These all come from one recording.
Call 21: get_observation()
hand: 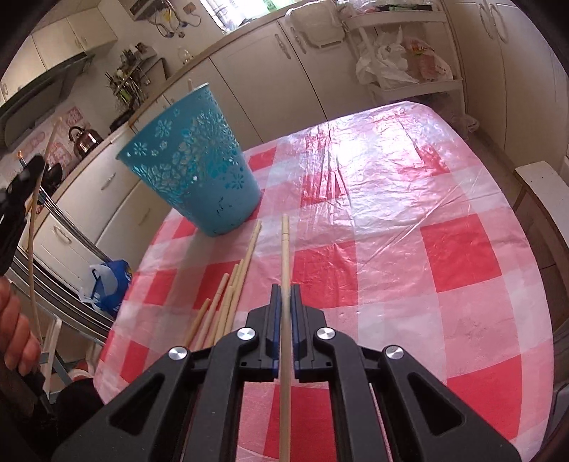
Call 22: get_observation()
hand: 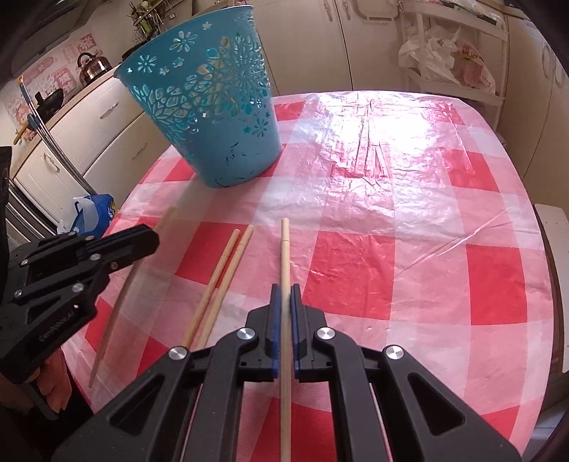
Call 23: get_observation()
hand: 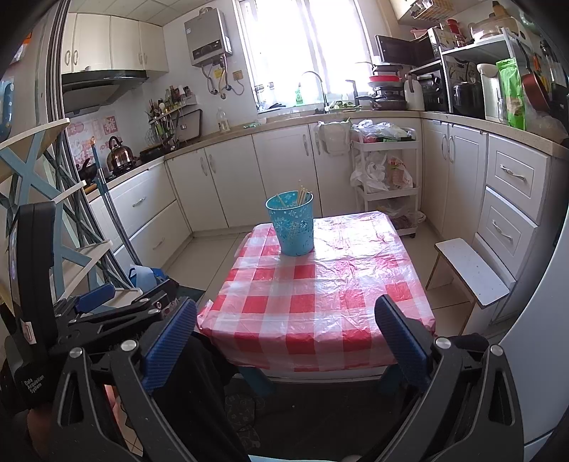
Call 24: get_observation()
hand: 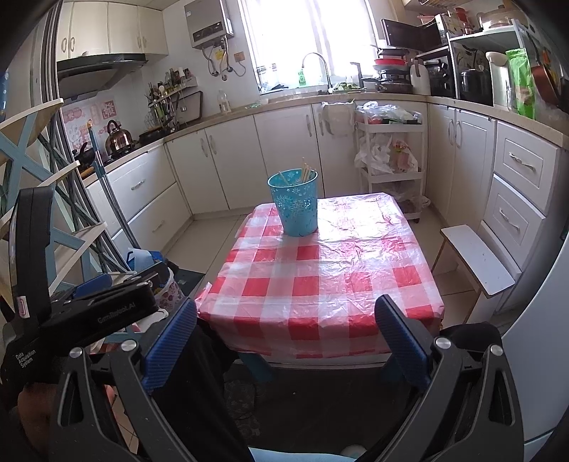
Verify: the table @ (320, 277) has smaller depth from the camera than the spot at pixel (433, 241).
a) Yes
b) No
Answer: a) Yes
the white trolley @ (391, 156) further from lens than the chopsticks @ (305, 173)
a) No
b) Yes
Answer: b) Yes
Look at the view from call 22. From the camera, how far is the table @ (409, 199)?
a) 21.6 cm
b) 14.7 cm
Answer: b) 14.7 cm
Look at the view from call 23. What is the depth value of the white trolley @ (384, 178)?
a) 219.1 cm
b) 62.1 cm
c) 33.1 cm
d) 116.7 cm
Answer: d) 116.7 cm
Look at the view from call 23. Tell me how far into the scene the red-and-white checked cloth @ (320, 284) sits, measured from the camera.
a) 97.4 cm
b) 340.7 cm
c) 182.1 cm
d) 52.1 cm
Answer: d) 52.1 cm
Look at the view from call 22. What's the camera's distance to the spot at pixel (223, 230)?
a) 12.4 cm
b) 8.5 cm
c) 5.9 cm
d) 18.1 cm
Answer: d) 18.1 cm
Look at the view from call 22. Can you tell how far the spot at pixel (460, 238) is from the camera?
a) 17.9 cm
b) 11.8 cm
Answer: b) 11.8 cm
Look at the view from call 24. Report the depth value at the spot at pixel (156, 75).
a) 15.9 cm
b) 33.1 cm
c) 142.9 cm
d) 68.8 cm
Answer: c) 142.9 cm
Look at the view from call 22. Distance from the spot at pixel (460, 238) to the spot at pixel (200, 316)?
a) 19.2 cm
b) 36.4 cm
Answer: a) 19.2 cm
